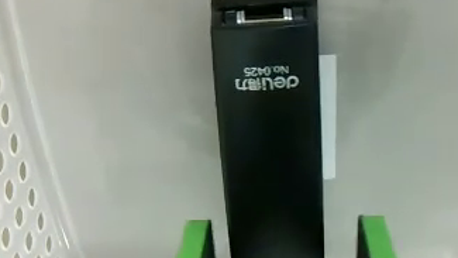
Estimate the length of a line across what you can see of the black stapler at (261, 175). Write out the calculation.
True size ≈ 2.6 cm
Edge pixels: (223, 177), (321, 173)
Apparent size = √((321 − 223)² + (177 − 173)²) = 98 px
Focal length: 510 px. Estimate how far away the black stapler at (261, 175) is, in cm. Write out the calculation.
Distance = focal length × true size / apparent size = 510 × 2.6 / 98 = 13.5 cm
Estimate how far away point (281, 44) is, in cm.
12.7
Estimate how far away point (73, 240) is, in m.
0.201
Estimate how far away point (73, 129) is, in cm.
17.8
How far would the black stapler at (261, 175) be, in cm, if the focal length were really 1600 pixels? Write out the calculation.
Distance = focal length × true size / apparent size = 1600 × 2.6 / 98 = 42.4 cm
